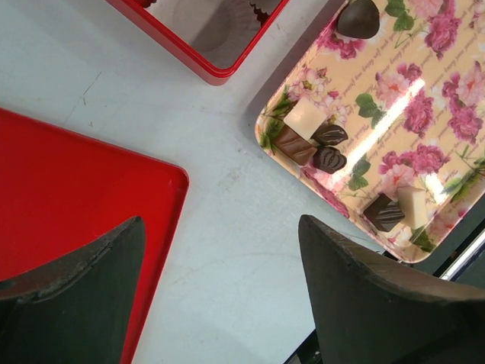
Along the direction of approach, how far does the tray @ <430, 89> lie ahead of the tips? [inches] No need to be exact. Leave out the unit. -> 7
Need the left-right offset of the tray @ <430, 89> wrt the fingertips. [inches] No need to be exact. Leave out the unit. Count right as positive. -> +7
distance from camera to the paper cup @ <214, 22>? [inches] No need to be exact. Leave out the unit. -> 11
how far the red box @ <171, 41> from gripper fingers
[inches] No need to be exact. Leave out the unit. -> 6
